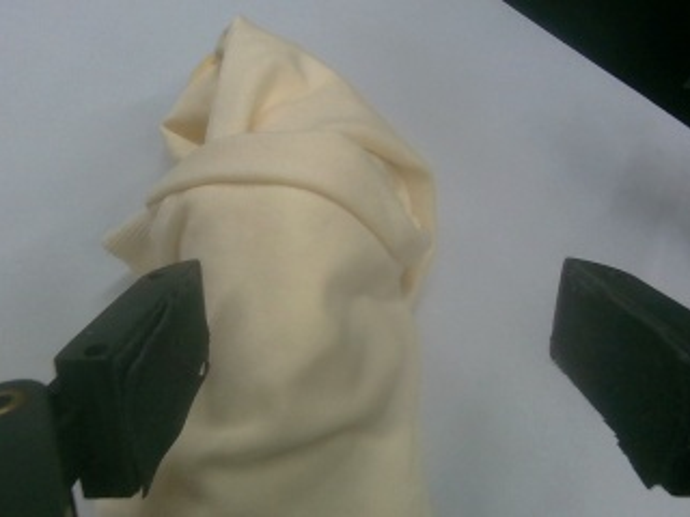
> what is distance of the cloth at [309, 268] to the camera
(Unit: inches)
4.6
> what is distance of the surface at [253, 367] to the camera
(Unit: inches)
4.3
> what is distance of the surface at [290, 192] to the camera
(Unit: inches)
4.9
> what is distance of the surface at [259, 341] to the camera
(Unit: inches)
4.4
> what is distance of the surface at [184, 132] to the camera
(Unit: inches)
8.3
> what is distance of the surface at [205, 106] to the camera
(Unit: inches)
7.9
